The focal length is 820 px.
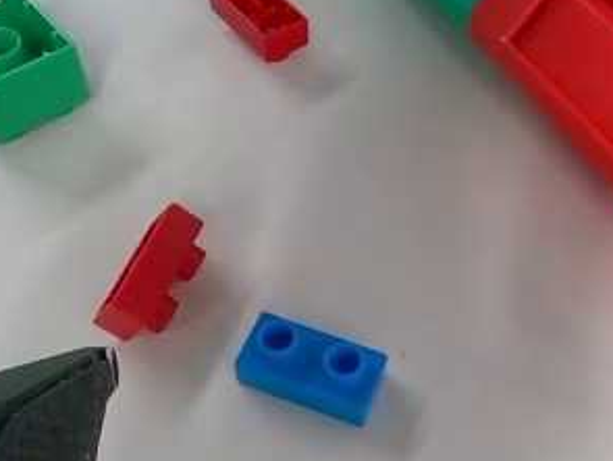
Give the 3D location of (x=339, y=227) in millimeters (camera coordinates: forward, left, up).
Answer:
(228, -9, 1)

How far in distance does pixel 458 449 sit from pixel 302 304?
5.5 centimetres

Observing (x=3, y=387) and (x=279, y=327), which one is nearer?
(x=3, y=387)

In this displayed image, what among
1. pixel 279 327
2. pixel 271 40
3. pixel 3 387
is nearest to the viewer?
pixel 3 387

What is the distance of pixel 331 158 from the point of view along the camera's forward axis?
0.24 metres

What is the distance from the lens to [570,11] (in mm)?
207

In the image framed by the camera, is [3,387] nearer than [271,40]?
Yes

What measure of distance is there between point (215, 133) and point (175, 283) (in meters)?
0.06

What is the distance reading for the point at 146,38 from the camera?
277mm

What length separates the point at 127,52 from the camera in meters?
0.27

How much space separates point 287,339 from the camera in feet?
0.63

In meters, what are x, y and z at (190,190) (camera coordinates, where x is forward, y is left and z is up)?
(0.238, 0.033, 0.011)

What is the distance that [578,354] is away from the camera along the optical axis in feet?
0.65

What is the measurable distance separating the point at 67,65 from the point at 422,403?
13.5 centimetres

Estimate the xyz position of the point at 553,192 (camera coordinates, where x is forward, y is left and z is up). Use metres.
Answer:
(0.231, -0.070, 0.011)

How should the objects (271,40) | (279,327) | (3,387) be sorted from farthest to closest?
(271,40), (279,327), (3,387)

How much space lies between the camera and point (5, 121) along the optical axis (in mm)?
233

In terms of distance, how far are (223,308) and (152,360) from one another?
0.073ft

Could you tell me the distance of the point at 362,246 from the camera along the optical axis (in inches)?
8.82

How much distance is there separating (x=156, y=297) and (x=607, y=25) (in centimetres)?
12.8

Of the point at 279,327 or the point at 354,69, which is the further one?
the point at 354,69

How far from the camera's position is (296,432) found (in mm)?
191

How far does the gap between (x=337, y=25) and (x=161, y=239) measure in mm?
113
